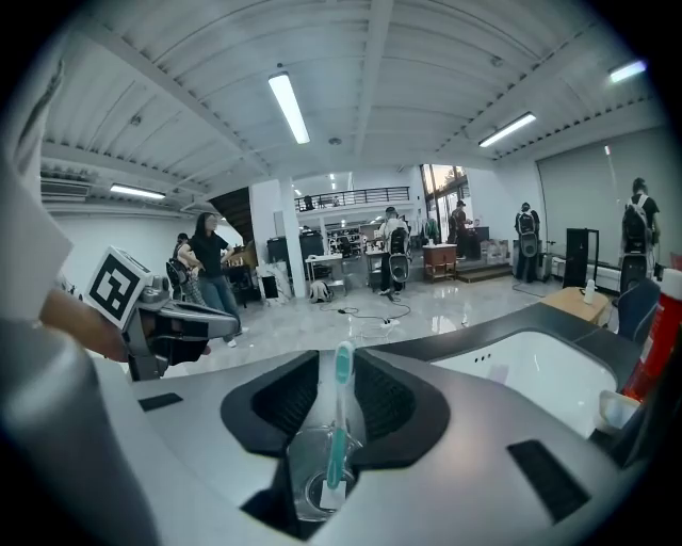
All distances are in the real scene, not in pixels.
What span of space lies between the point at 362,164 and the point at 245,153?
2.243 m

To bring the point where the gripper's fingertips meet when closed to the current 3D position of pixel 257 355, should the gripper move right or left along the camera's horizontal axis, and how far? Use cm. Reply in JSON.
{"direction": "left", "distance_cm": 86.4}

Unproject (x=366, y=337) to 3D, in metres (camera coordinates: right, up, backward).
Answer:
(0.284, -0.730, -1.648)

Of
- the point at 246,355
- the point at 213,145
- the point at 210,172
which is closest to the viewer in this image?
the point at 246,355

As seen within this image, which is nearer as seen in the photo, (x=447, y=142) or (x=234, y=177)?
(x=447, y=142)

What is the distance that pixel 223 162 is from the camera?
221.2cm

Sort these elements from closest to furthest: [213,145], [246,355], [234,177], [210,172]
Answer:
[246,355] → [213,145] → [210,172] → [234,177]

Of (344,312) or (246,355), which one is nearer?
(246,355)

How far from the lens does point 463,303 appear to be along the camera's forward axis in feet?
6.516

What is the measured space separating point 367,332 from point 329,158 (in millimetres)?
3317

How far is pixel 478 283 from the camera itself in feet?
8.446

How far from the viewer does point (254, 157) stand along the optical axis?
2338 millimetres

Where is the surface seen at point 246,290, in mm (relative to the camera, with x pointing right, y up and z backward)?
(-2080, -466, -3303)

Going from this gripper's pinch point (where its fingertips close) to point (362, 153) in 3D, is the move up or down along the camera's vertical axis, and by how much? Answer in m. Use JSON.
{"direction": "up", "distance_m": 2.474}

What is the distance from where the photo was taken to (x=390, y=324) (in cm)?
177.5

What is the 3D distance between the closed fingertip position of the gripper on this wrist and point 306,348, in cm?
170.6

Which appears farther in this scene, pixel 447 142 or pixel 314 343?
pixel 447 142

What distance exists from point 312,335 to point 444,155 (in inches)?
174.75

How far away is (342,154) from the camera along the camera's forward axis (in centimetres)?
292.2

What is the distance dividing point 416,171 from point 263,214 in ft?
15.162

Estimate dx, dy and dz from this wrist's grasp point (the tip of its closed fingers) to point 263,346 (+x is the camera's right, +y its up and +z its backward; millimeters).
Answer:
(-871, -830, -1557)

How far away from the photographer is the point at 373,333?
1709 millimetres

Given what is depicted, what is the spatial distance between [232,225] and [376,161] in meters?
4.258

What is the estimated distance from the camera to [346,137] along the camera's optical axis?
234.0 cm

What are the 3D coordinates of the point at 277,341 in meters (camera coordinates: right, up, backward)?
(-0.733, -0.851, -1.744)

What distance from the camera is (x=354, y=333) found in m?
1.770

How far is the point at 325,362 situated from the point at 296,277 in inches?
121.05
